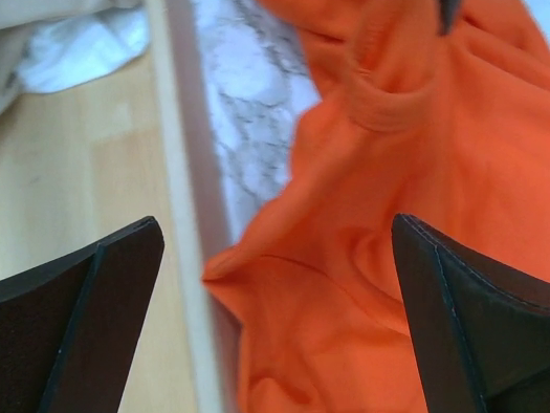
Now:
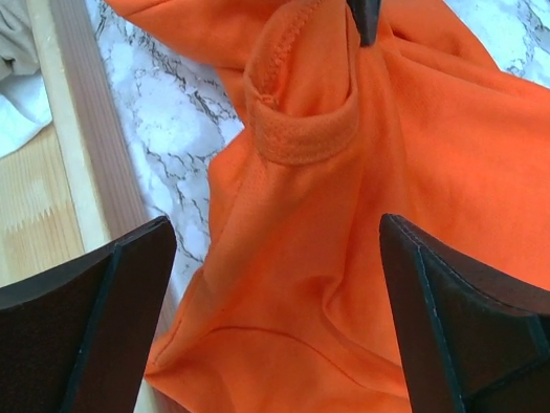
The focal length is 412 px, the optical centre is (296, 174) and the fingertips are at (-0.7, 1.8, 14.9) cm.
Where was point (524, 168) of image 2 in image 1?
out of view
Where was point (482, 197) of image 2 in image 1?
[515, 185]
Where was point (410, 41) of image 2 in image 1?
[480, 29]
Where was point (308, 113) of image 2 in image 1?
[391, 89]
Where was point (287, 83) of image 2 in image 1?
[377, 60]
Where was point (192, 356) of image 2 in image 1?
[243, 273]
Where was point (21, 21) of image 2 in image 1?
out of view
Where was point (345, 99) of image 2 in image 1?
[423, 81]
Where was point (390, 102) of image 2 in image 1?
[451, 82]
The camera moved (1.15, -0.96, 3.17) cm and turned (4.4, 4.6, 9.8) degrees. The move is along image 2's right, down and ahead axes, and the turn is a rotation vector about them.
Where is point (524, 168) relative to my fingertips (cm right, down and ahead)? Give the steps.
In image 1: out of view, so can't triangulate
Estimated depth ≈ 19.3 cm
Right of the camera = (x − centre x) × depth / focal length = (524 − 296) × 19.3 / 412 = 10.7 cm
Down from the camera = (y − centre y) × depth / focal length = (168 − 174) × 19.3 / 412 = -0.3 cm
From the fingertips = (right, down, depth) − fingertips = (10.7, -0.3, 19.3) − (-0.7, 1.8, 14.9) = (11.4, -2.1, 4.4) cm
Between the fingers? no
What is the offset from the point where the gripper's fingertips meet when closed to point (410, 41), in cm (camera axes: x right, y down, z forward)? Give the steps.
In image 1: (480, 29)
Lens distortion: small
Without the rotation = (480, 29) rotated by (-4.4, -4.6, -9.8) degrees = (415, 43)
Parallax in x = 415 − 410 = 5 px, too small to triangulate
Estimated depth ≈ 21.7 cm
Right of the camera = (x − centre x) × depth / focal length = (410 − 296) × 21.7 / 412 = 6.0 cm
Down from the camera = (y − centre y) × depth / focal length = (41 − 174) × 21.7 / 412 = -7.0 cm
From the fingertips = (right, down, depth) − fingertips = (6.0, -7.0, 21.7) − (-0.7, 1.8, 14.9) = (6.7, -8.8, 6.8) cm
Between the fingers? no
